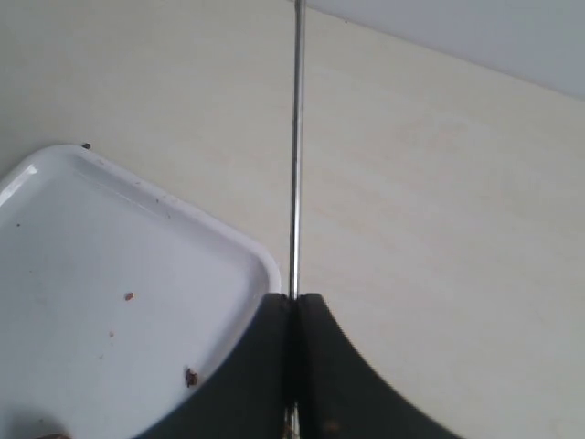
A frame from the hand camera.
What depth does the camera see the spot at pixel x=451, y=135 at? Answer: approximately 30.0 cm
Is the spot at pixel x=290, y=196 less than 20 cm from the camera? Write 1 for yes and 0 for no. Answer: 0
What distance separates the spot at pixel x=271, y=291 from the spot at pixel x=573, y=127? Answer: approximately 22.5 cm
